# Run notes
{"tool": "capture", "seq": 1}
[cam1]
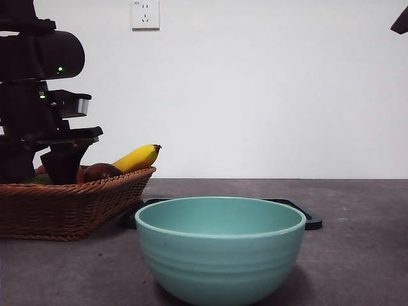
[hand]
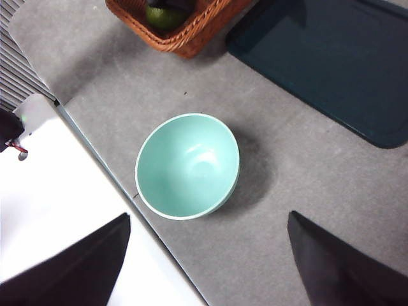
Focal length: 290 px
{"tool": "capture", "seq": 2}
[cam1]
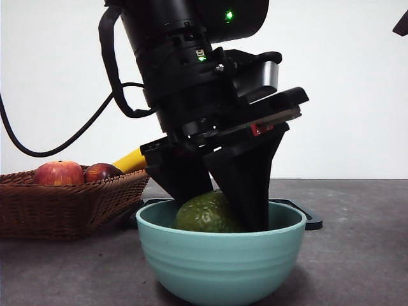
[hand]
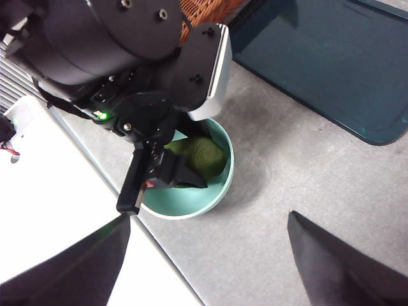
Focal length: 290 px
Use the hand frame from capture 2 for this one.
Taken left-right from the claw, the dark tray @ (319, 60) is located 13.6 centimetres to the right.
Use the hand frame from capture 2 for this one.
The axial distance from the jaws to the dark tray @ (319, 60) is 27.1 centimetres.
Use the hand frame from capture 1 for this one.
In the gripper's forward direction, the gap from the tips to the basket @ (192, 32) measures 29.0 centimetres.
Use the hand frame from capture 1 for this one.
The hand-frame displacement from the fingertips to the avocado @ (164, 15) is 6.5 centimetres to the left, 10.6 centimetres up and 36.5 centimetres forward.
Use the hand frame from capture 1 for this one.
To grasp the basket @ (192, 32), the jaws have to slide left.
